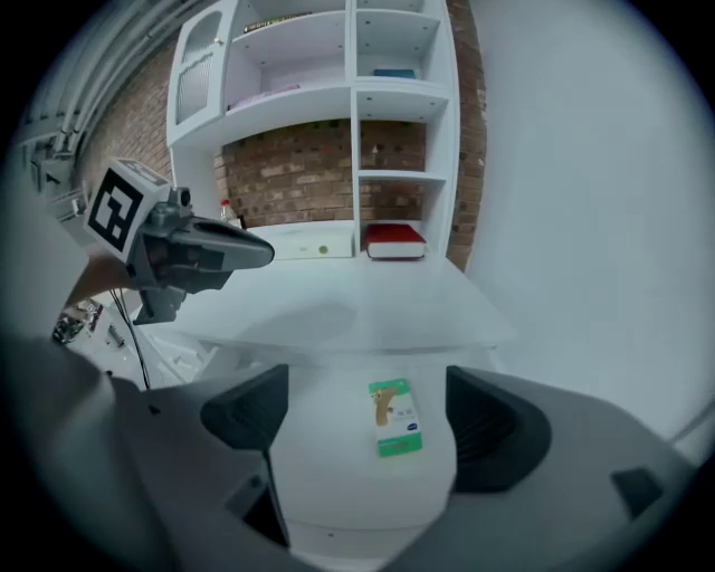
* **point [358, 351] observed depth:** 238 millimeters.
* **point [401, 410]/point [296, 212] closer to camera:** Point [401, 410].
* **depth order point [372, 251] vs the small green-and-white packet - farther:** Point [372, 251].
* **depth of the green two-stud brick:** No green two-stud brick in view.
